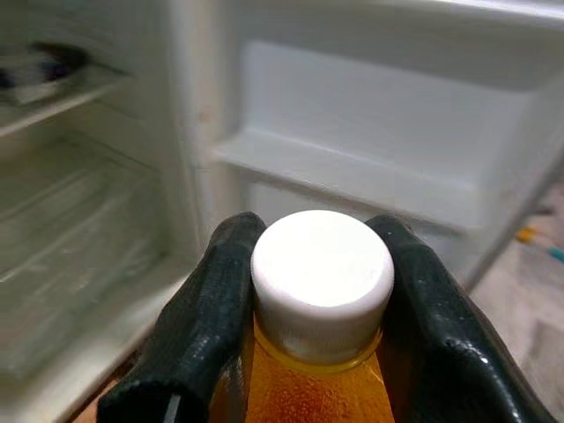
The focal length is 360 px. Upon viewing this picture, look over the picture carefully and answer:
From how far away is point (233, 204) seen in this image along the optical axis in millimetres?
605

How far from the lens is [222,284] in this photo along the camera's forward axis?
0.064 meters

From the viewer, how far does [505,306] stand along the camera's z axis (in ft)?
3.353

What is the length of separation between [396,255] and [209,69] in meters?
0.439

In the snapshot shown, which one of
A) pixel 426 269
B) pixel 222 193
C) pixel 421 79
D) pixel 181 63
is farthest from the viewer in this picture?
pixel 222 193

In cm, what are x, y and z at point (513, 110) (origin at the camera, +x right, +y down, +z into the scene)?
(21.3, -9.0, 32.1)

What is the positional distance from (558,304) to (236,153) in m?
1.088

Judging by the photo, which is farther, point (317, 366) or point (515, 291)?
point (515, 291)

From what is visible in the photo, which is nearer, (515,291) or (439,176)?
(439,176)

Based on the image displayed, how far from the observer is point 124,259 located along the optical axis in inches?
25.59

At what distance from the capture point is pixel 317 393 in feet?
0.238

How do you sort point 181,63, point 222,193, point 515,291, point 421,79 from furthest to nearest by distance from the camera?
point 515,291
point 222,193
point 181,63
point 421,79

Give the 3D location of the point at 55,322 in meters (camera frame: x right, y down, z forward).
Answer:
(-0.362, 0.182, 0.564)

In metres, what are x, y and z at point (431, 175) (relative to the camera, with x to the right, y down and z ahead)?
(0.170, -0.037, 0.399)

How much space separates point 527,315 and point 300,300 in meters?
1.213

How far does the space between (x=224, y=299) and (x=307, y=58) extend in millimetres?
381

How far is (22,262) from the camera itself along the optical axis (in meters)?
0.489

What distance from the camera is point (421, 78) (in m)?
0.340

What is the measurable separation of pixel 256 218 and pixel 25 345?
0.622 metres

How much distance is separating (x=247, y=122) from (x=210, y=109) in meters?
0.054

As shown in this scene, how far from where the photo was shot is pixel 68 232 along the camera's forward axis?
1.733ft

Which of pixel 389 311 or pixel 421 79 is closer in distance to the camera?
pixel 389 311

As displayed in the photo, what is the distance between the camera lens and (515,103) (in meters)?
0.316
